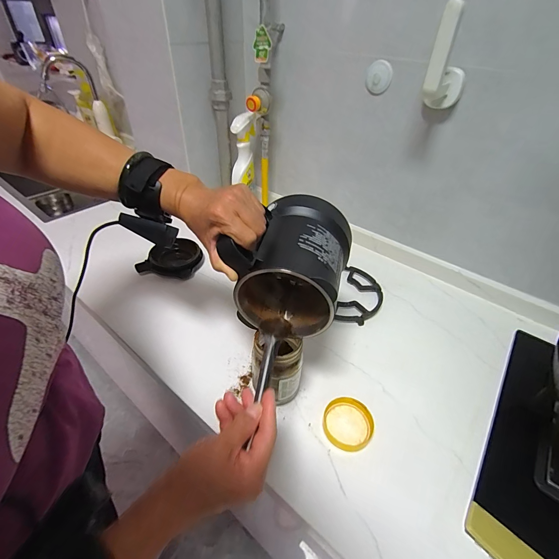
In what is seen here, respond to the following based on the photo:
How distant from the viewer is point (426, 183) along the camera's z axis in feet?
2.223

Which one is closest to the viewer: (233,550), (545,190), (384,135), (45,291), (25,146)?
(45,291)

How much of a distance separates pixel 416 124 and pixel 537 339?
483 millimetres

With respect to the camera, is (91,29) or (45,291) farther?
(91,29)

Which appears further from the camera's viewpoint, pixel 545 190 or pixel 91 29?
pixel 91 29

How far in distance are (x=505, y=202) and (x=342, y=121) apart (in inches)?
15.18

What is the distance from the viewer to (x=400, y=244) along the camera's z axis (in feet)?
2.493

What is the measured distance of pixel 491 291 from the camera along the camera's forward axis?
2.206ft

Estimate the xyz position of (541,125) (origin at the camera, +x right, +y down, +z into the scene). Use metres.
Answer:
(0.425, -0.251, 0.500)

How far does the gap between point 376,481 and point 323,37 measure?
822 millimetres

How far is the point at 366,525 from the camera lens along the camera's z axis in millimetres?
372

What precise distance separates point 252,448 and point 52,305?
0.203 m

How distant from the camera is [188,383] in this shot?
0.506 meters

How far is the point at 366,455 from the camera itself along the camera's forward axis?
43.4 cm

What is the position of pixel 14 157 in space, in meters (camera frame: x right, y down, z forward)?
(-0.291, -0.134, 0.338)

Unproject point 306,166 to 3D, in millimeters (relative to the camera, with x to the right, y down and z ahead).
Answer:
(72, -299, 816)

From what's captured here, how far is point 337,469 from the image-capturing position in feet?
1.366

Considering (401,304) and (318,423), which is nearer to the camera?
(318,423)

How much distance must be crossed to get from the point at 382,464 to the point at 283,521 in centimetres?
73.6

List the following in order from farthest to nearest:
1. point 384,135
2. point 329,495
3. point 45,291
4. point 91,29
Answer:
point 91,29 → point 384,135 → point 329,495 → point 45,291

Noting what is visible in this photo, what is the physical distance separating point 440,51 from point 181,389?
2.177 feet

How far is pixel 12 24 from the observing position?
1720 millimetres

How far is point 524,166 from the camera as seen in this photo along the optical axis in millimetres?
548
